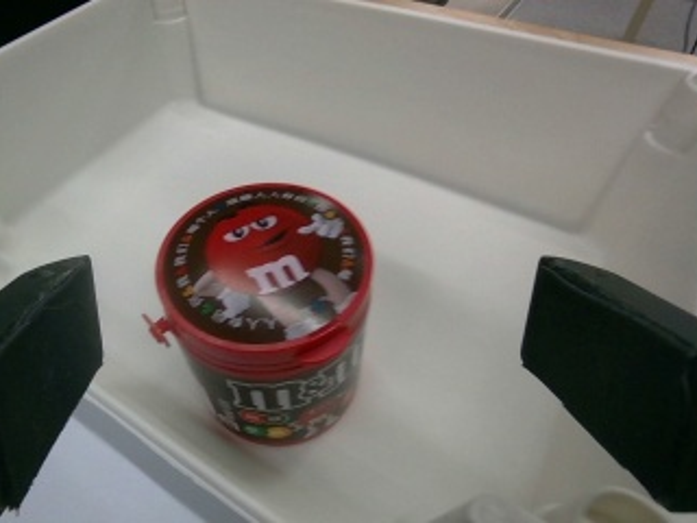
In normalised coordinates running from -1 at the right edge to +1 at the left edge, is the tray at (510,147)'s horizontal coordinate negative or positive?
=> Negative
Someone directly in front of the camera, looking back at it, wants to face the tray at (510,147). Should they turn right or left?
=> Left
